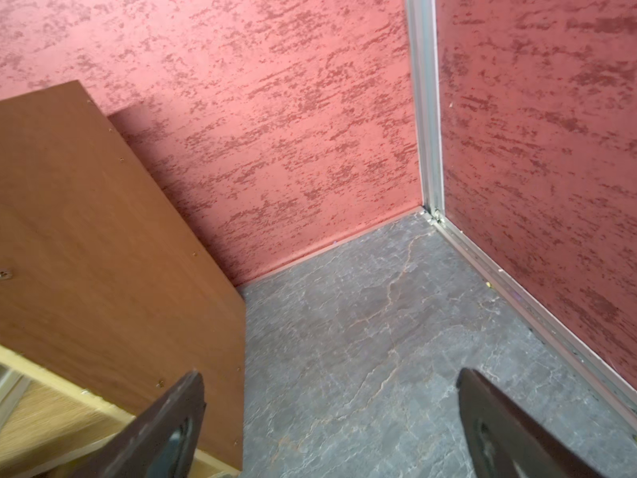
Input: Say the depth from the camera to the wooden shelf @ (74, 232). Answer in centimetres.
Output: 23.3cm
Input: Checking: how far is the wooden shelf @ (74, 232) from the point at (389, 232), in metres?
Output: 0.485m
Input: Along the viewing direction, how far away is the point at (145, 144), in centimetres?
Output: 42.8cm
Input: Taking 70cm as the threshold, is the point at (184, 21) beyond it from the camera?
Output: nope
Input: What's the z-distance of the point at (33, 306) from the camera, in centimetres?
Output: 18.8cm
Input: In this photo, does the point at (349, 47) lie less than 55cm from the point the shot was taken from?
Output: yep
